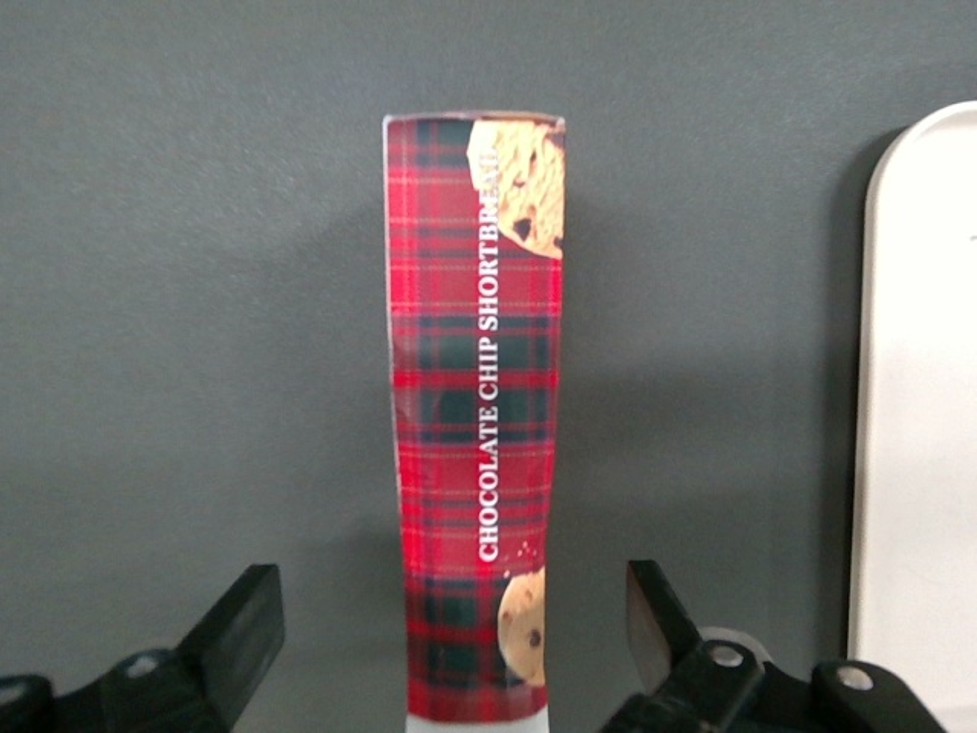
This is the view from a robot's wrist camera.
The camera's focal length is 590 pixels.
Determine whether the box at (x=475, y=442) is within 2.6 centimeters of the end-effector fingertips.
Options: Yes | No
No
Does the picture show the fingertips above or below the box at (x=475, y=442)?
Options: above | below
below
